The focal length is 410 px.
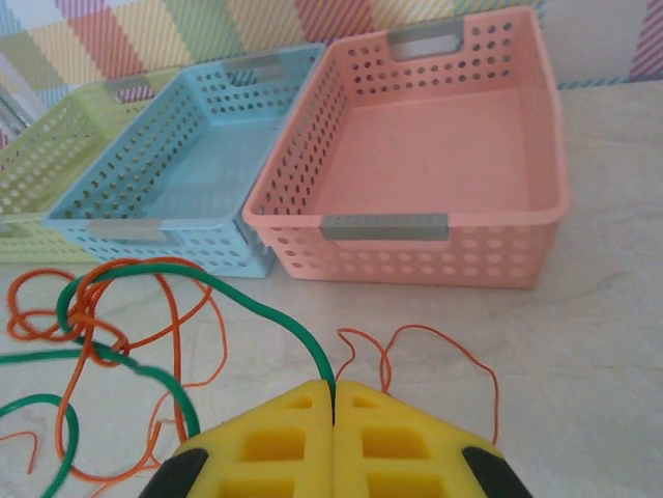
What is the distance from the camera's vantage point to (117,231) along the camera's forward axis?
32.9cm

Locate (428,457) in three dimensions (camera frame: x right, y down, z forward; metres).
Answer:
(0.016, 0.032, 0.063)

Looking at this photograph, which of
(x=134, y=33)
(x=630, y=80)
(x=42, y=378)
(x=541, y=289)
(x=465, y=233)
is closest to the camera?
(x=465, y=233)

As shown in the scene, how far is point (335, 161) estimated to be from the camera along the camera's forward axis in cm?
44.4

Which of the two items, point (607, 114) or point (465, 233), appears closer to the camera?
point (465, 233)

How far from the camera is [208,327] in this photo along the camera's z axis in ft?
1.126

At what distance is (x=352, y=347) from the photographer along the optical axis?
295 mm

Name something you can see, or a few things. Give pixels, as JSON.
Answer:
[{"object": "green cable", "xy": [280, 322]}]

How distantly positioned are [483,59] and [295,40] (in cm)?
22.6

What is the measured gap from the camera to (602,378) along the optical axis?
23.7cm

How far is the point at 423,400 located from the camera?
256 millimetres

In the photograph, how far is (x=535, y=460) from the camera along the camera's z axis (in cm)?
21.9

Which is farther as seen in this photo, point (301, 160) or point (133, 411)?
point (301, 160)

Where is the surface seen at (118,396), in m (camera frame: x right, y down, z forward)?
(-0.166, 0.116, 0.321)

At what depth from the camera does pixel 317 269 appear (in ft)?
1.068

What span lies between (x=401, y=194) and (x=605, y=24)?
0.271m

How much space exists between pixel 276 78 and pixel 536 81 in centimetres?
30.2

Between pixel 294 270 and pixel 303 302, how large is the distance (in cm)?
2.7
